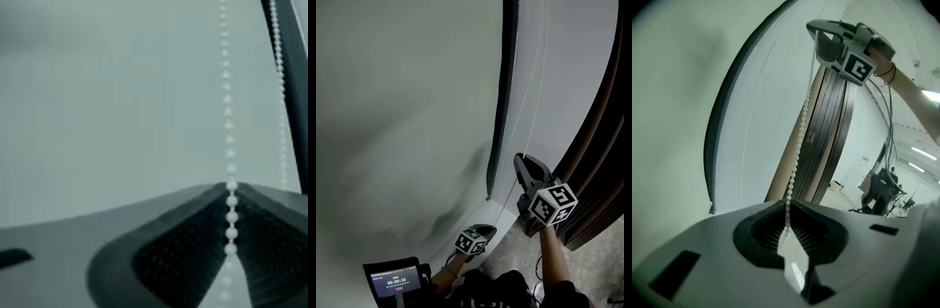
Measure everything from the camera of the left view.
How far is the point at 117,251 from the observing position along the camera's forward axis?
71mm

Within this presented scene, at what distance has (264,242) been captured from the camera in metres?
0.087

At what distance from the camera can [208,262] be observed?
0.107 metres

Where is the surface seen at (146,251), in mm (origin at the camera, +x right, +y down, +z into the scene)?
(-3, 31, 75)

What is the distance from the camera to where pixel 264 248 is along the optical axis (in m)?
0.088

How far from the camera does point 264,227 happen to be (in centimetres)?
8.5

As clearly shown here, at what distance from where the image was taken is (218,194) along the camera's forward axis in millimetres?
103

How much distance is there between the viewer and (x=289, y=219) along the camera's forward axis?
0.072 metres

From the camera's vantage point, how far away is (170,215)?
0.089 metres

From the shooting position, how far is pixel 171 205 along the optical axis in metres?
0.097
